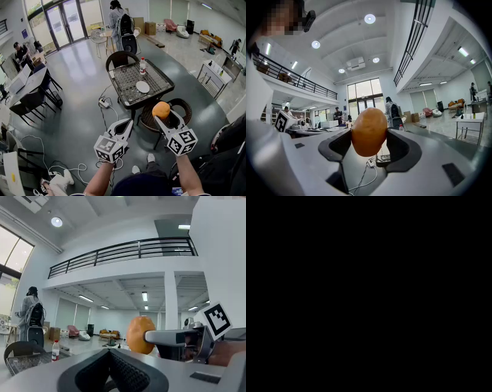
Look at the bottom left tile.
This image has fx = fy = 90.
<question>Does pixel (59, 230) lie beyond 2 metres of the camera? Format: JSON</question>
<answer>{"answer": true}</answer>
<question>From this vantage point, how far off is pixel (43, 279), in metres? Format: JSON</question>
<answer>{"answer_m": 3.54}</answer>
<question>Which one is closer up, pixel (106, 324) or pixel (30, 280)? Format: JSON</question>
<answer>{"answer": "pixel (30, 280)"}</answer>
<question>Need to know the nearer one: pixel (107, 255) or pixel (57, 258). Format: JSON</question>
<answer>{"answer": "pixel (107, 255)"}</answer>
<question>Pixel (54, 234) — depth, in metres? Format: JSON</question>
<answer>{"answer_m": 3.70}</answer>
